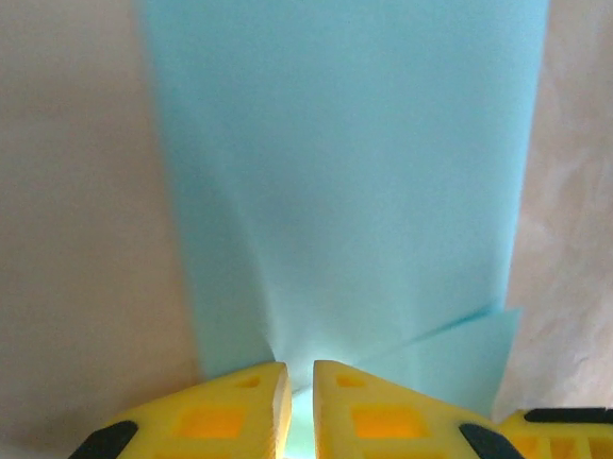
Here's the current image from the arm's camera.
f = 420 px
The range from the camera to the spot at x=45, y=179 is 5.7 cm.
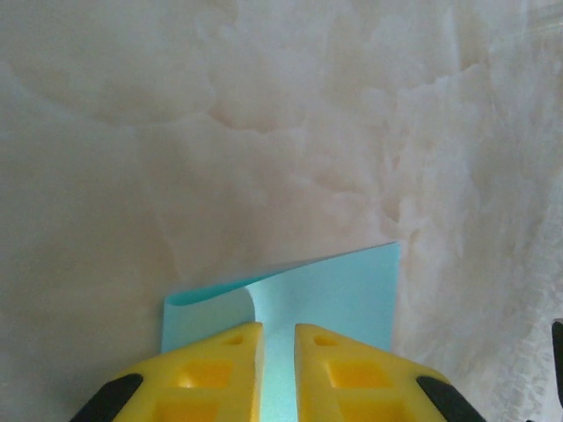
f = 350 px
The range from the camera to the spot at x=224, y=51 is 7.7 cm.
